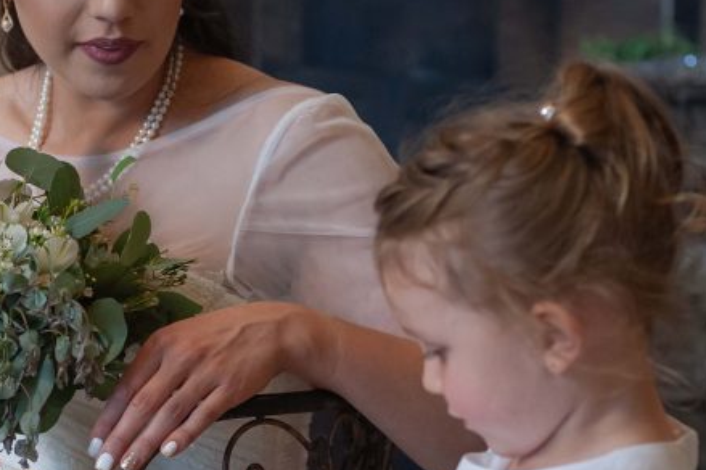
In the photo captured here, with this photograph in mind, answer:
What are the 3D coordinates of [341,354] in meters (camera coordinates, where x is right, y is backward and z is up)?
(-0.01, -2.07, -0.14)

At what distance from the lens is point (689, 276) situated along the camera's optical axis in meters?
1.55

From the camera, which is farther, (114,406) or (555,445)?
(114,406)

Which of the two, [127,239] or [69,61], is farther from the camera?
[69,61]

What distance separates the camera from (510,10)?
6908 mm

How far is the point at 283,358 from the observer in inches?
79.8

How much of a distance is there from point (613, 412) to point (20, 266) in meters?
0.62

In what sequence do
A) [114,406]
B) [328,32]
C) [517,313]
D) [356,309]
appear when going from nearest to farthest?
[517,313], [114,406], [356,309], [328,32]

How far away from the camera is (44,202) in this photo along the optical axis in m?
1.93

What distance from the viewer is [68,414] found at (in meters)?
2.18

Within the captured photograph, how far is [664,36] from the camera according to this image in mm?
6178

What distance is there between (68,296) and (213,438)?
0.50 m

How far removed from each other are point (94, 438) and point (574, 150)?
74 centimetres

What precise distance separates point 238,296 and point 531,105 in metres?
0.83

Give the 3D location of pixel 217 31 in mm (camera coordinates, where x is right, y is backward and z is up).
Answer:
(-199, -2613, 299)

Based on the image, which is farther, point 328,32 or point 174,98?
point 328,32

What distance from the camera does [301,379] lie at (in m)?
2.12

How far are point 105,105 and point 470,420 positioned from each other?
112 centimetres

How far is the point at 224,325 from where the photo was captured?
199cm

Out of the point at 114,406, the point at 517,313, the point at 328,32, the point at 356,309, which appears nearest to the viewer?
the point at 517,313

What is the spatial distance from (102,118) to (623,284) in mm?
1189

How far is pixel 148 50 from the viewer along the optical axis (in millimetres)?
2340

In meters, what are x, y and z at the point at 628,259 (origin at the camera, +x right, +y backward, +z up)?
(0.22, -1.45, -0.02)
